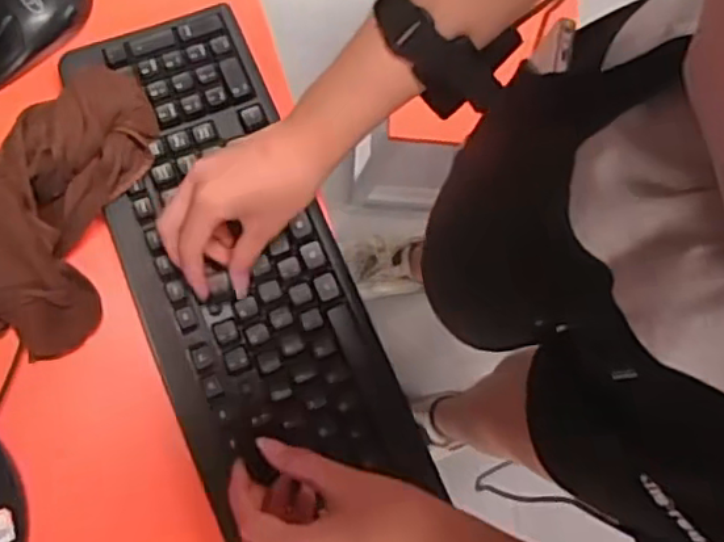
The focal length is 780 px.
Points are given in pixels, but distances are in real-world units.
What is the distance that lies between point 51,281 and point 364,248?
0.859 meters

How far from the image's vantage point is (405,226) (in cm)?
133.5

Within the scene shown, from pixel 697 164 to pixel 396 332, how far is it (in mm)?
1016

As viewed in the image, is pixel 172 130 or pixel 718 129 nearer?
pixel 718 129

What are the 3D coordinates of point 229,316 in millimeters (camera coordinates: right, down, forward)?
(-92, 30, 536)

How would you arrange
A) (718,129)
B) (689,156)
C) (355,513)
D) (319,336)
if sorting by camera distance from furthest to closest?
(319,336), (355,513), (689,156), (718,129)

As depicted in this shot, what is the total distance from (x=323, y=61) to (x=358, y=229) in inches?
15.85

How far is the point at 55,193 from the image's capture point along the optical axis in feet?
1.672

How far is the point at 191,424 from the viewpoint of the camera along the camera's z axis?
51.7cm

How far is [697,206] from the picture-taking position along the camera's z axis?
0.375m

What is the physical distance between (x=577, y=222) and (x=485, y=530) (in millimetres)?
163

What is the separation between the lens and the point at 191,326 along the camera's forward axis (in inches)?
20.78

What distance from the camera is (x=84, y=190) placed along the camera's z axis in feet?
1.691

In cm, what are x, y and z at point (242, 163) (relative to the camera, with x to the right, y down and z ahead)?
(-7.4, -6.6, 46.8)

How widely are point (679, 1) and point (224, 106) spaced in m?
0.304

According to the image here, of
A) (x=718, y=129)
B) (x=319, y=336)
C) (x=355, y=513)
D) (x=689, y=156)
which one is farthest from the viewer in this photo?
(x=319, y=336)

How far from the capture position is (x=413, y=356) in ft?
4.526

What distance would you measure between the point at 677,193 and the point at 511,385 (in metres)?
0.446

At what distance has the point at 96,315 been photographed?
528 millimetres

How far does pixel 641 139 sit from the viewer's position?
0.390 m

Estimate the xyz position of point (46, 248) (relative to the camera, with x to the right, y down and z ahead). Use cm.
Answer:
(-20.4, -1.4, 48.5)
